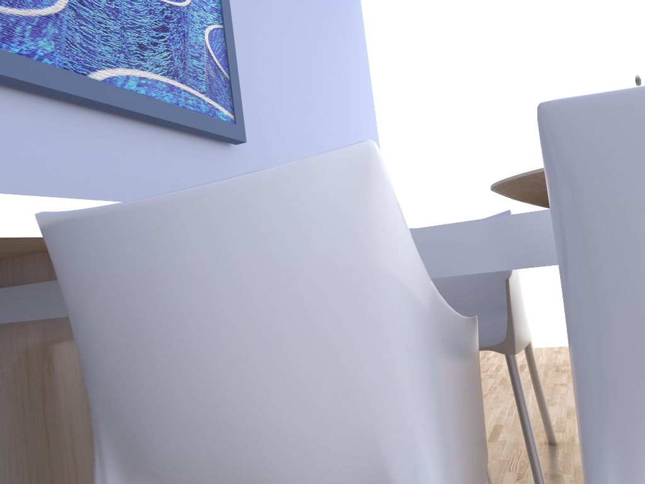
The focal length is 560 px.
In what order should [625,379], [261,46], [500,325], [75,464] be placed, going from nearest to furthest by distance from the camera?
[625,379]
[75,464]
[500,325]
[261,46]

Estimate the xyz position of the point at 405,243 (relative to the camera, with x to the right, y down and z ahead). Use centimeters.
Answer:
(8, 0, 54)

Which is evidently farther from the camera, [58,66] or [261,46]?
[261,46]

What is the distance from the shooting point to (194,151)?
6.46ft

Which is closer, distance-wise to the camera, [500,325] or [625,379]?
[625,379]

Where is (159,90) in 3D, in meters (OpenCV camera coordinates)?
(-0.51, -0.47, 1.73)

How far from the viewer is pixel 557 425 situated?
204 centimetres

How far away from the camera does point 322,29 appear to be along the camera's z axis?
3.25 m

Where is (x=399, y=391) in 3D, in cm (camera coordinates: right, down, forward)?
(7, 14, 52)

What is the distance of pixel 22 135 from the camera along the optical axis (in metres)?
1.35

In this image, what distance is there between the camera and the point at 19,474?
3.73 feet

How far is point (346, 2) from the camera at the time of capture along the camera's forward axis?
3.69 meters

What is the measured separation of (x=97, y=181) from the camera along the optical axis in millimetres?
1546

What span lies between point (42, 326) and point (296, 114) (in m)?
1.90

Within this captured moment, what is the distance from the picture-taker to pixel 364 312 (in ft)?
1.69

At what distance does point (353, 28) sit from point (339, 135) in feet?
3.14

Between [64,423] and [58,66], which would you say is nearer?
[64,423]

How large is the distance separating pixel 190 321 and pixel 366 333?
0.17m

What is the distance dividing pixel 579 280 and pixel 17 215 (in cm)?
73

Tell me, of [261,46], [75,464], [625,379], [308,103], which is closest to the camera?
[625,379]

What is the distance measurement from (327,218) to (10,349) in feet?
3.08

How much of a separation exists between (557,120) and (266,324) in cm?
30

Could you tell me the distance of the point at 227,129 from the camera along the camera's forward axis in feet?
6.72
